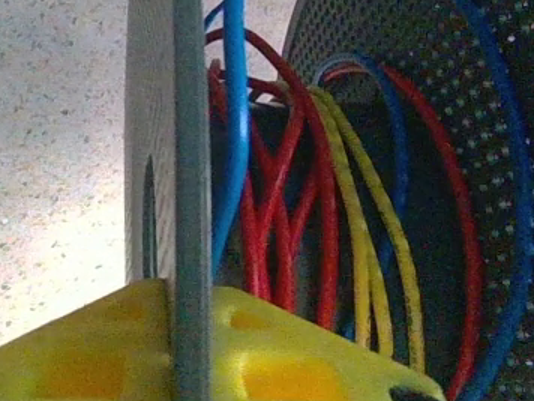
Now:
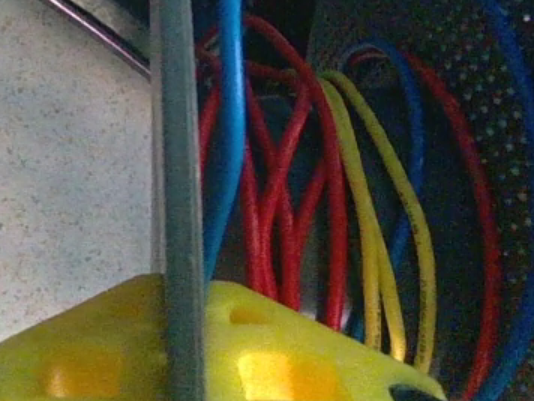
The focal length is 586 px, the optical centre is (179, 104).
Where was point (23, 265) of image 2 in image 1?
[95, 64]
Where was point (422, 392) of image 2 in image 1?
on the gripper
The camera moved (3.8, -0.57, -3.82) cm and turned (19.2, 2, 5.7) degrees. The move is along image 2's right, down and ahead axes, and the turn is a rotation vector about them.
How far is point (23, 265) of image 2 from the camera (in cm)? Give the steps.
Match in image 1: (95, 64)
Lens distortion: small
Corrected for the turn = (95, 64) rotated by (-19.2, -2, -5.7) degrees = (77, 274)
Shift in x = 77 - 23 = 54 px
Pixels from centre = 77 - 179 = -102 px
Depth = (focal length * move right - pixels from centre * move ahead) / shift = (586 * 3.8 - (-102) * (-3.82)) / 54 = (2226.8 - 389.64) / 54 = 1837.16 / 54 = 34.0 cm
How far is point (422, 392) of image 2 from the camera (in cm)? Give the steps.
Match in image 1: it moves with the camera, so can't triangulate
Depth by eye ≈ 6.2 cm
